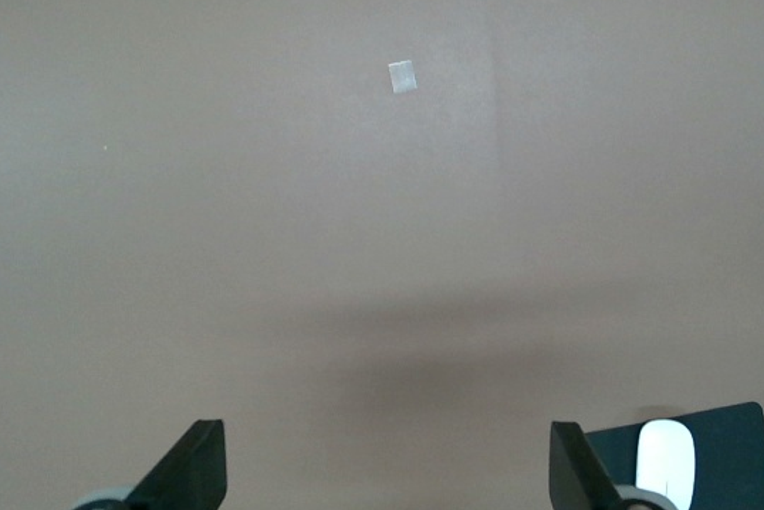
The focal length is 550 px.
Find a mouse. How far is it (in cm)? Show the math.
Position in the image: (662, 456)
Edge pixels: (637, 465), (695, 469)
Span in the image = √((695 − 637)² + (469 − 465)²) = 58 px
Actual span ≈ 6.0 cm
Distance from the camera = focal length × actual span ÷ span in the image = 550 × 6.0 ÷ 58 = 56.9 cm
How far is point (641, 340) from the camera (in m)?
0.574
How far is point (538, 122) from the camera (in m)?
0.557
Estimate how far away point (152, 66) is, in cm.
57.1
